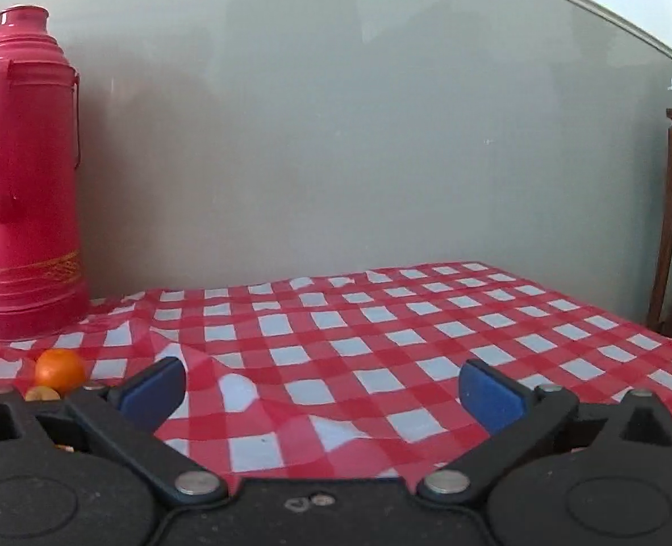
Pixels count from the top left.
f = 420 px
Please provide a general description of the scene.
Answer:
A checked cloth covers a surface in front of a plain, pale grey wall, with a tall reddish-pink flask standing at the left. A round orange object rests near the flask, partly hidden by the gripper. The dark jaws of the gripper, fitted with blue pads, extend into the foreground.
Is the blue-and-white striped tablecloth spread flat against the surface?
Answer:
The tablecloth is in fact red and white with a checked pattern, and it shows some wrinkles.
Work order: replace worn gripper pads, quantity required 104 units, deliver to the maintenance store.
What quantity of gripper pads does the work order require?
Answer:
104 units
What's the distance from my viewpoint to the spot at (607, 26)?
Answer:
Approximately 670 millimetres.
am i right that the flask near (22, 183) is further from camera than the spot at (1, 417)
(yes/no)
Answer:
Yes.
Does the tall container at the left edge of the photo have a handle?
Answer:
Yes, the tall container has a handle.
